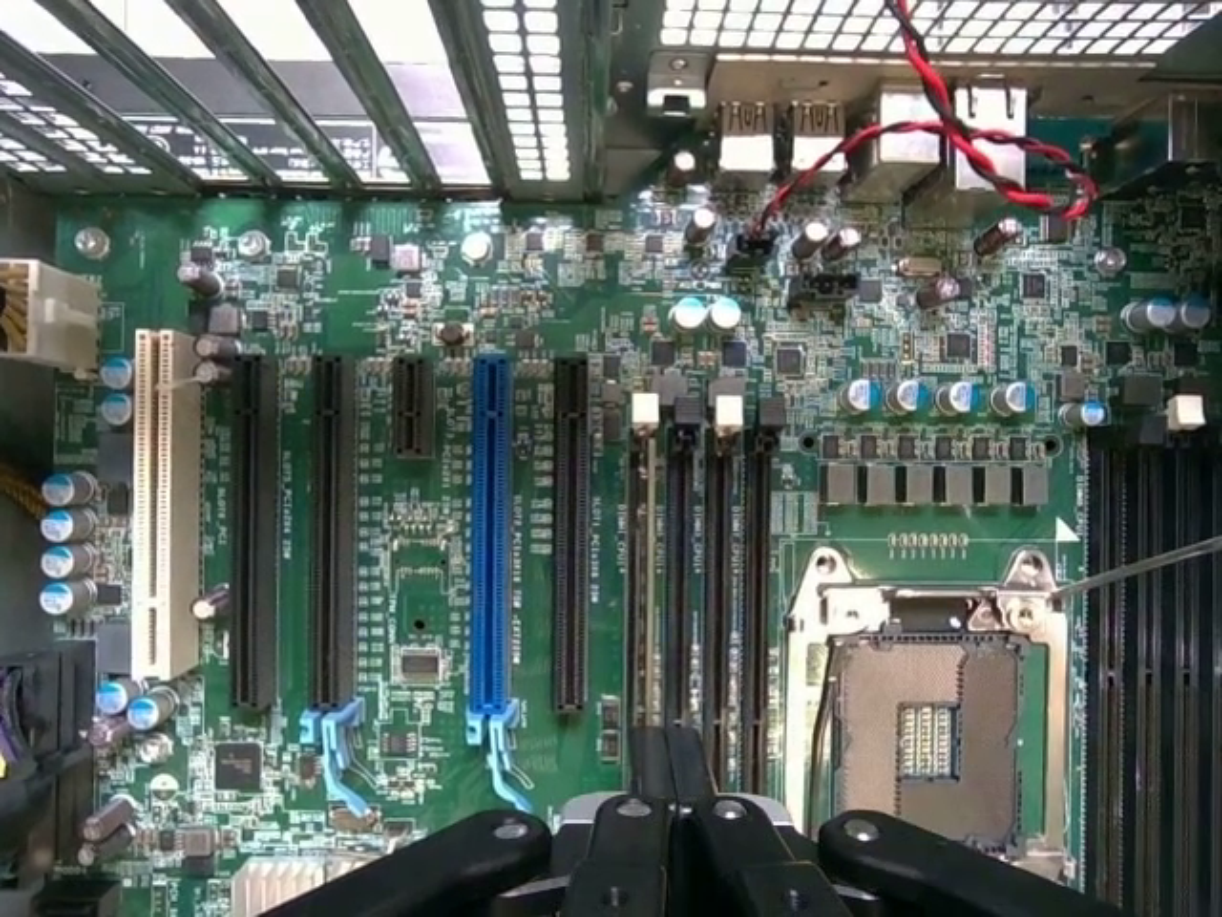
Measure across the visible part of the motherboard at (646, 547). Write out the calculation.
True size ~ 27.2 cm
Opposite edges: (43, 560), (1084, 539)
Size in pixels = sqrt((1084 - 43)**2 + (560 - 539)**2) = 1041 px
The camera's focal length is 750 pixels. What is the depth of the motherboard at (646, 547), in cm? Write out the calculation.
Depth = focal length * true size / size in pixels = 750 * 27.2 / 1041 = 19.6 cm
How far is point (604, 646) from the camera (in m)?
0.200
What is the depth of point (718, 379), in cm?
19.7
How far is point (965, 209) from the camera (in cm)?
18.9
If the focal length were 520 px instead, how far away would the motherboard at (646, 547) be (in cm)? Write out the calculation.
Depth = focal length * true size / size in pixels = 520 * 27.2 / 1041 = 13.6 cm
